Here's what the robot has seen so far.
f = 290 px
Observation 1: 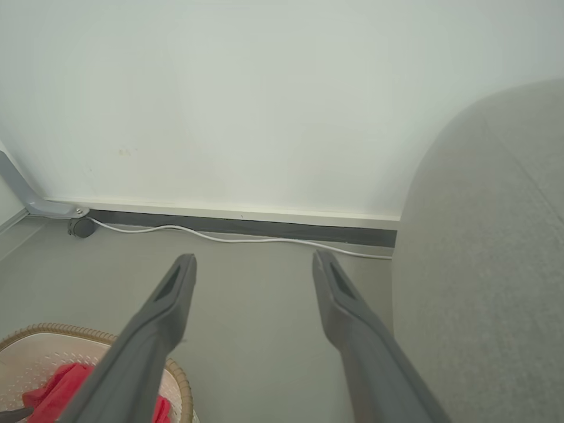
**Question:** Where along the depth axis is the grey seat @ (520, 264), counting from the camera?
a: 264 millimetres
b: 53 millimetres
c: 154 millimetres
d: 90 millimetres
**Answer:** c

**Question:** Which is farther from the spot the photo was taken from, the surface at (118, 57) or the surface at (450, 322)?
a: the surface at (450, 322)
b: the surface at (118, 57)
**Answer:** b

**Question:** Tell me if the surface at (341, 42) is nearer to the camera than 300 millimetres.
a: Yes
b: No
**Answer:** b

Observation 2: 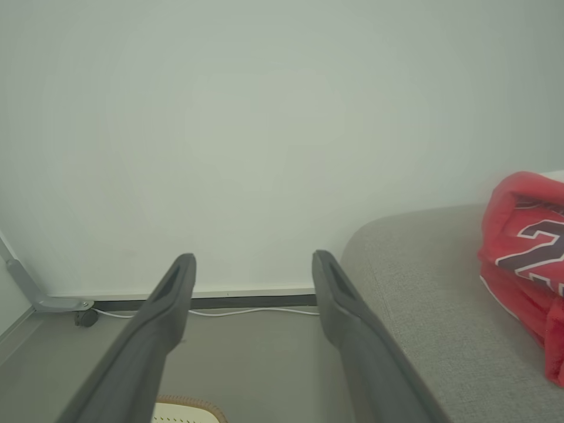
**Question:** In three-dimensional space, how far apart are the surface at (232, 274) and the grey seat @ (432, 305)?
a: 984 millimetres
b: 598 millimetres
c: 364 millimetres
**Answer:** b

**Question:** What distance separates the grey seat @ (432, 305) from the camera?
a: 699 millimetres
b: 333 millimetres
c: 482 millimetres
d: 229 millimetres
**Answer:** b

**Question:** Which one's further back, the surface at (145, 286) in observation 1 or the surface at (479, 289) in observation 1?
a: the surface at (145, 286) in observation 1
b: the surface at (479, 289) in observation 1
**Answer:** a

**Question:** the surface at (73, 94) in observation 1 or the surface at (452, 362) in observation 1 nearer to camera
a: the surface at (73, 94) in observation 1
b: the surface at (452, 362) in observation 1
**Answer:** b

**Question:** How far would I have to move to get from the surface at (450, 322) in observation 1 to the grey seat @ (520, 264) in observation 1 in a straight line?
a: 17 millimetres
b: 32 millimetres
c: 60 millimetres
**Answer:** c

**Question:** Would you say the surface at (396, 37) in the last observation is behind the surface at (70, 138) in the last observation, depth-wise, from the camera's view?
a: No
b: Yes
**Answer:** a

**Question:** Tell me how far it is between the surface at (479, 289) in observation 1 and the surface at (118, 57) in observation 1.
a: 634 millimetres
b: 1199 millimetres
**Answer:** a

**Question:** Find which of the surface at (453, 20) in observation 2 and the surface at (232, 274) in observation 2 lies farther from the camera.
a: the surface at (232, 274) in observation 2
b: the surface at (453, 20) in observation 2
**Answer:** a

